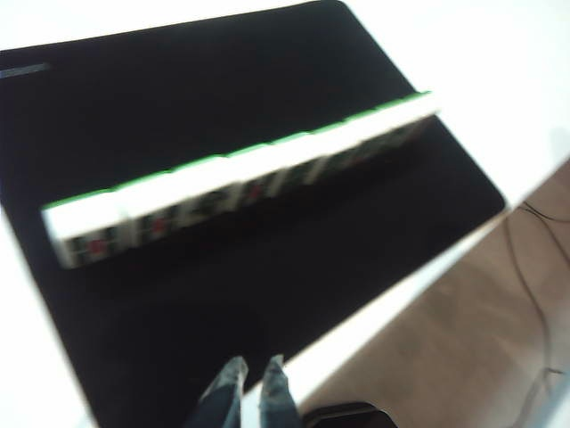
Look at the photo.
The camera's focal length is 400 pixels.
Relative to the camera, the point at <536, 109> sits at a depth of 472 millimetres.
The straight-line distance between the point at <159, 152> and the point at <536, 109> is 427 millimetres.
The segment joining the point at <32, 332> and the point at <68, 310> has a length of 20 millimetres.
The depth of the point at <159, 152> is 290 millimetres.
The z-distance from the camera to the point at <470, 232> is 347 millimetres.
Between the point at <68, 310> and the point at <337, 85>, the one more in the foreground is the point at <68, 310>.
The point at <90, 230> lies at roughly 205 millimetres from the camera.
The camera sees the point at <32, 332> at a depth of 219 millimetres.
